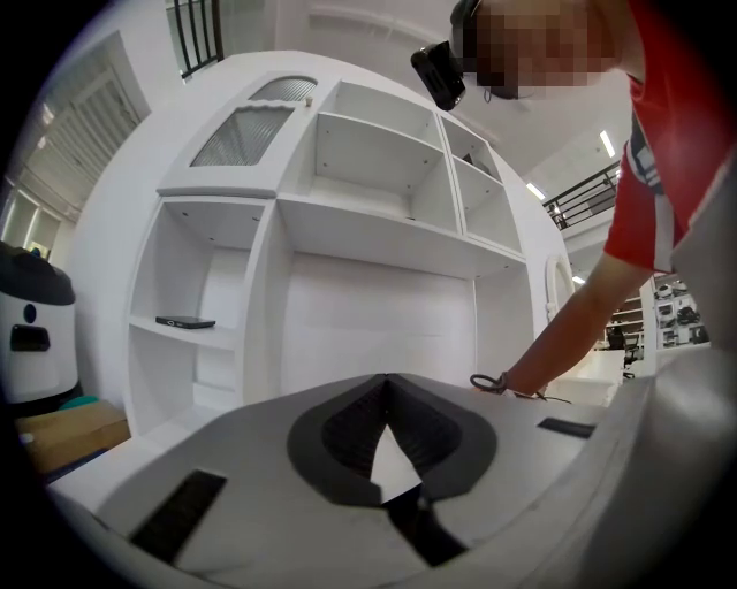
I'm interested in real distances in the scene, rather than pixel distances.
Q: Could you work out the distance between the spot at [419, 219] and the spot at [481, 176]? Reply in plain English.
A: About 27.4 cm, straight-line.
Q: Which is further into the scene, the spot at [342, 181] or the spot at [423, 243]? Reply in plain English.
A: The spot at [342, 181] is further.
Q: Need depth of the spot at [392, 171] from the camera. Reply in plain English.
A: 51.3 cm from the camera.
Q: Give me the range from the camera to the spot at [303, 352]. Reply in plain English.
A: 44.2 cm from the camera.
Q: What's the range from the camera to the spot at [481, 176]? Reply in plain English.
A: 46.9 cm.
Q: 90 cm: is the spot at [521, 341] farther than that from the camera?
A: no
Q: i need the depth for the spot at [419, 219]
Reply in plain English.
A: Estimated at 54.7 cm.
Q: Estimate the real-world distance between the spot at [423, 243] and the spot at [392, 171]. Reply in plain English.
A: I get 32.1 cm.
